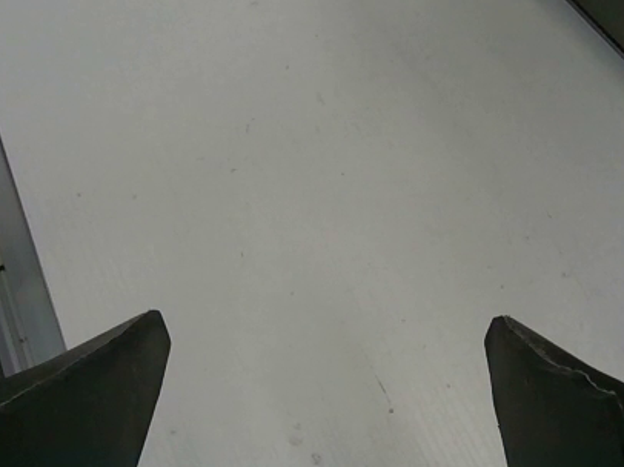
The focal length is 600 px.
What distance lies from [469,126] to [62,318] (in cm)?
28.4

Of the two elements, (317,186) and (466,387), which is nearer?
(466,387)

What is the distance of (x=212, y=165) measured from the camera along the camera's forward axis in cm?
40.5

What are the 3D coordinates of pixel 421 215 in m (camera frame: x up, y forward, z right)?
(0.011, 0.374, 0.069)

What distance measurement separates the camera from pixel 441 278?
355 millimetres

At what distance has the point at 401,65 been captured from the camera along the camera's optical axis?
42.5cm

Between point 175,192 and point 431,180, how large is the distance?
165 millimetres

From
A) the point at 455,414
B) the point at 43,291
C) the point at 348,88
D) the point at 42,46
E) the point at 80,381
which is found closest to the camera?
the point at 80,381

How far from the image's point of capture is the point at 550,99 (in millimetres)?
401

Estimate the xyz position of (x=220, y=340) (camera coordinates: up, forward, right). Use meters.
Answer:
(-0.063, 0.353, -0.053)

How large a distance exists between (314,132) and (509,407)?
0.302 meters

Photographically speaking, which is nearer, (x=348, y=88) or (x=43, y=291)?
(x=43, y=291)

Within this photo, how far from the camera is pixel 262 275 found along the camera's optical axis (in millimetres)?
368

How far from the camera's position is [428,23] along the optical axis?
0.439 meters

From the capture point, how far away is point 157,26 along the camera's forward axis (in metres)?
0.462

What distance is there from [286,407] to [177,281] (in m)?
0.103

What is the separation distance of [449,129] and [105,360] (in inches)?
12.78

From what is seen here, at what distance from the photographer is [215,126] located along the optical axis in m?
0.418

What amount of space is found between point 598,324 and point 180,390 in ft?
0.794

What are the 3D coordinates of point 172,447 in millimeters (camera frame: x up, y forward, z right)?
(-118, 329, -76)

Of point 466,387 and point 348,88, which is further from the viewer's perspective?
point 348,88

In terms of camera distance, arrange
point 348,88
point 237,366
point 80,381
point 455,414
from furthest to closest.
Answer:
point 348,88
point 237,366
point 455,414
point 80,381

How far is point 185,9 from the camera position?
467 millimetres
